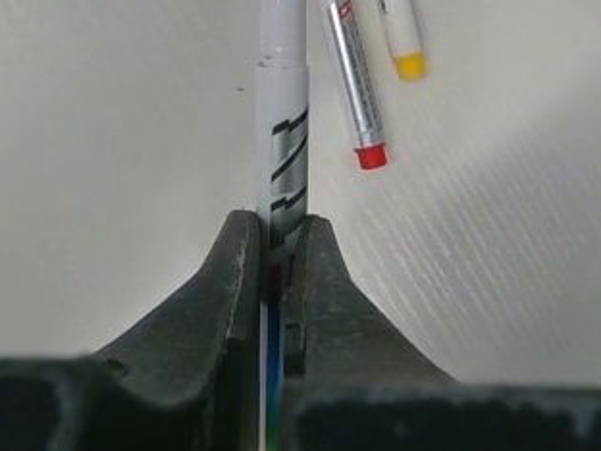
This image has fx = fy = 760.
From where this photo was taken, how far away is the point at [287, 291]? Answer: About 10.5 cm.
Please compute the straight-line distance between the point at [56, 2] and the point at [20, 126]. Answer: About 3.9 cm.
Roughly how far is the point at [555, 344] from the point at [135, 6] in the actual scene? Answer: About 18.3 cm.
Of the point at [20, 126] and the point at [284, 81], which one is farther from the camera? Answer: The point at [20, 126].
Depth reading at the point at [555, 344]? Answer: About 27.1 cm.
